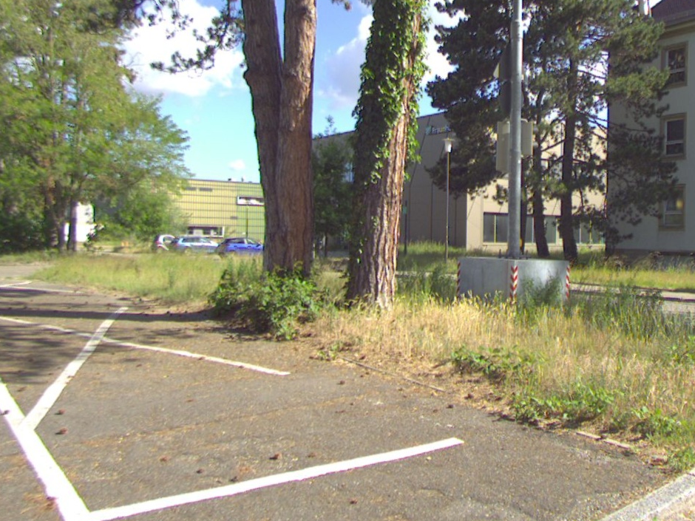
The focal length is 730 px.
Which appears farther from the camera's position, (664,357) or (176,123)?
(176,123)

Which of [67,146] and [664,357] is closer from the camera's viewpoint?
[664,357]

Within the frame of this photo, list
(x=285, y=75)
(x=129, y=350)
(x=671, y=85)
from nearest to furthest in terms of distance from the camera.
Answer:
(x=129, y=350) → (x=285, y=75) → (x=671, y=85)

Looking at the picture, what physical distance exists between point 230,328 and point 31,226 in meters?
32.4

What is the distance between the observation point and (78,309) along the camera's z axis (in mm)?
12106

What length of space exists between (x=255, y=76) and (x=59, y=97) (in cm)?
3434

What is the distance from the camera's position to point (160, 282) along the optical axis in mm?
15094

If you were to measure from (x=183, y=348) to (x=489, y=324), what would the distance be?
12.2ft

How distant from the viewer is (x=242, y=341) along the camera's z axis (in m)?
9.04

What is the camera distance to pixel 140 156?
38.2 metres

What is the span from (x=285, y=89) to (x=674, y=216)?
104 ft

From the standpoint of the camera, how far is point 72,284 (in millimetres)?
18173

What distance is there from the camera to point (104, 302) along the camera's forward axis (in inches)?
525

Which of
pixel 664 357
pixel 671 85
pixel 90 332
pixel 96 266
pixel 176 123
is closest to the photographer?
pixel 664 357

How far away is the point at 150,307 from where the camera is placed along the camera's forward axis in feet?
41.6

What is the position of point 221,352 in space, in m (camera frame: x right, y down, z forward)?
(-1.37, 0.97, 8.32)

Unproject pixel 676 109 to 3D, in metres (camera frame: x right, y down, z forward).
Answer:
(16.54, -7.31, 35.34)

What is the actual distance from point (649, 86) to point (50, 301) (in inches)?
1031

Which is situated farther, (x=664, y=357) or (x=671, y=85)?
(x=671, y=85)

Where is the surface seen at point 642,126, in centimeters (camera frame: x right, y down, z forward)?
(1450, -632, 3477)

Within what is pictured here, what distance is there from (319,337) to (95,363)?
256 cm

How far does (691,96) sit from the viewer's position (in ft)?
114

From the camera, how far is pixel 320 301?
1091 centimetres
